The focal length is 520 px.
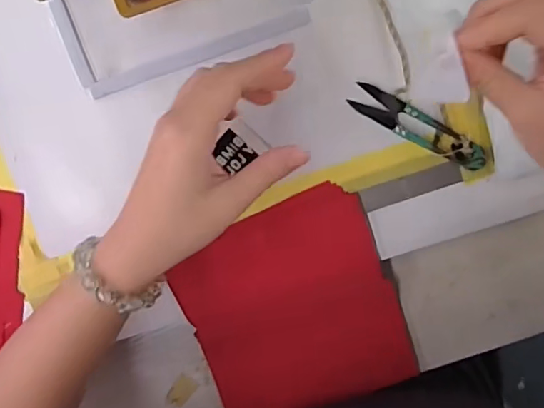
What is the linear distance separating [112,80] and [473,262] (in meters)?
0.309

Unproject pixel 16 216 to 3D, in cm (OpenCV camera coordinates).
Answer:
(-18.6, 0.9, 38.7)

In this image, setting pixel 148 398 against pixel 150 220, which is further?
pixel 148 398

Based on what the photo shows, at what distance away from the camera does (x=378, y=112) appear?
0.373 metres

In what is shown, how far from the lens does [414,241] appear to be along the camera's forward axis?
0.396 metres

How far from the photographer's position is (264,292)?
15.43 inches

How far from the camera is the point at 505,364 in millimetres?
553

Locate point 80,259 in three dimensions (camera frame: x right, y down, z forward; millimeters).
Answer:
(-112, 33, 310)

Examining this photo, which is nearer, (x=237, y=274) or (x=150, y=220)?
(x=150, y=220)

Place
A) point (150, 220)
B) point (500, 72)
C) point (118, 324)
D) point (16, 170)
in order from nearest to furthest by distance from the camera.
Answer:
point (500, 72)
point (150, 220)
point (118, 324)
point (16, 170)

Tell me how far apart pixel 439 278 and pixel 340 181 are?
0.391 feet

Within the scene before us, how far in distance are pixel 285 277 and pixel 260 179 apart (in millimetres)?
119

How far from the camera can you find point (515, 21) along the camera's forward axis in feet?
0.800

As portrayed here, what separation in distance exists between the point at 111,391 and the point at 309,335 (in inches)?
6.37

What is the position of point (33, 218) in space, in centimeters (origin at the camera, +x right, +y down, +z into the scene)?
(-17.3, 1.1, 38.8)

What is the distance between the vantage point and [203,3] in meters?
0.370

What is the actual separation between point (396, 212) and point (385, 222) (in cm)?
1.1

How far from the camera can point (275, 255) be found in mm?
386

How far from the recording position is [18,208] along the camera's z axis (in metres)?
0.386

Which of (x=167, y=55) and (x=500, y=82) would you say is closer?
(x=500, y=82)

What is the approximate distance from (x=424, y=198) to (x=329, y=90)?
10.8cm

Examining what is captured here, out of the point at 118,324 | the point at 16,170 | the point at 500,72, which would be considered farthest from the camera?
the point at 16,170

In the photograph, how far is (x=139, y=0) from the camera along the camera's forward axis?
0.353 m
